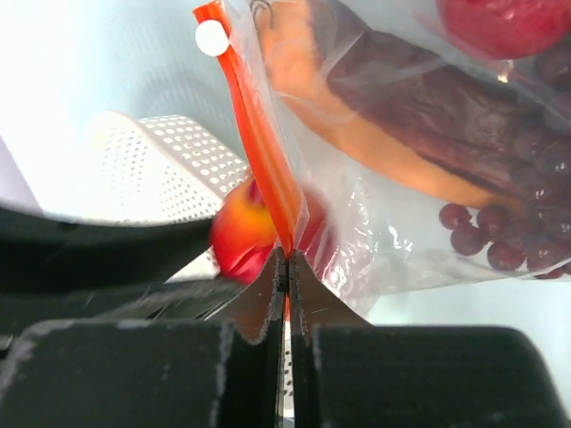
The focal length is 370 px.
Which lies at a shorter distance from the camera: the spot at (x=58, y=223) or the spot at (x=322, y=388)?
Answer: the spot at (x=322, y=388)
Of the spot at (x=329, y=155) and the spot at (x=164, y=72), which one is farther from the camera?
Answer: the spot at (x=164, y=72)
Depth reading at the spot at (x=25, y=84) in cm?
Answer: 55.9 cm
Which is the closer of the two, the spot at (x=297, y=44) or the spot at (x=552, y=51)?
Answer: the spot at (x=552, y=51)
Length of the straight line joining the spot at (x=58, y=223) and the spot at (x=297, y=44) in cm?
Answer: 22.8 cm
Tell me how far it is between the spot at (x=329, y=155) and the spot at (x=164, y=72). (Unit: cm)
Answer: 20.3 cm
